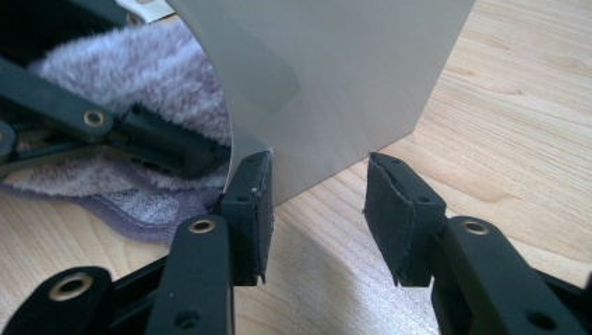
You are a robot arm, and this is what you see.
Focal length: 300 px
Checking: how far is point column 506, row 131 from my camera right now, in inches? -> Depth: 6.9 inches.
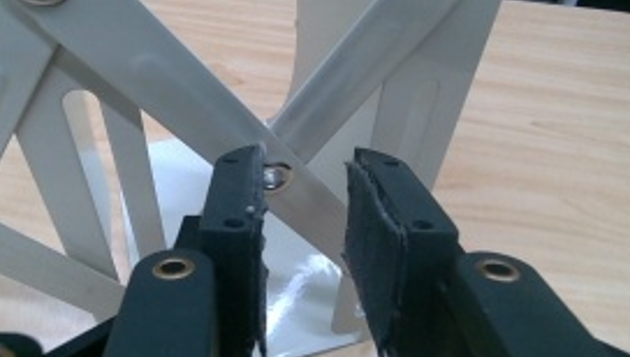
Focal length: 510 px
Checking: how far is point column 323, row 279 from my camera right now, in inches? -> Depth: 8.3 inches.
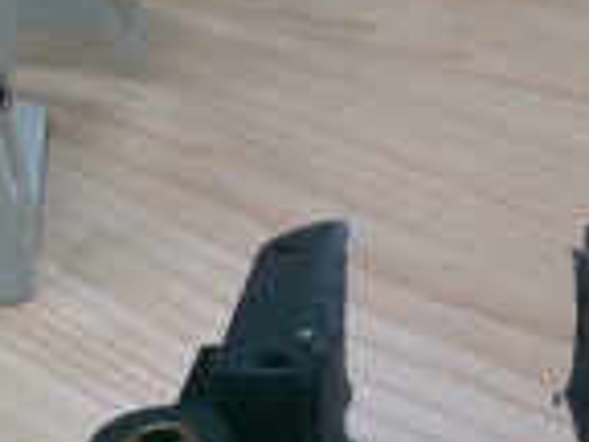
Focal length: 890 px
Checking: how far is point column 484, row 300 from my camera right now, in inches? -> Depth: 8.4 inches.
